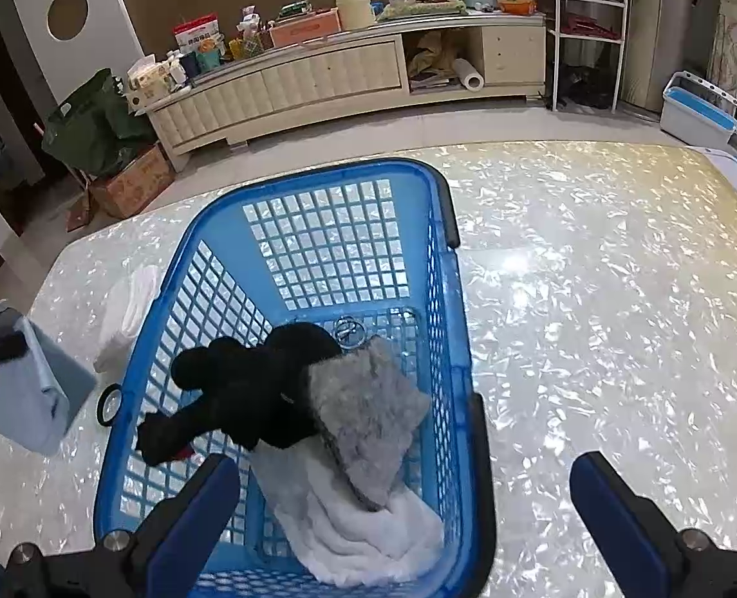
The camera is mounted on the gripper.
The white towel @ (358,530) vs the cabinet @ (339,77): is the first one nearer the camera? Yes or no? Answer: Yes.
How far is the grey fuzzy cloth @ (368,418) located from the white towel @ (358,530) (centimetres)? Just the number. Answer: 6.8
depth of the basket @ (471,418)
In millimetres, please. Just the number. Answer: 135
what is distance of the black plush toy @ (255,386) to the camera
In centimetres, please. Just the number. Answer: 20.9
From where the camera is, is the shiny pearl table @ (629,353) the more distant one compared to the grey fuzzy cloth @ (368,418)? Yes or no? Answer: Yes.
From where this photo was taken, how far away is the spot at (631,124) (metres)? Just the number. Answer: 1.286
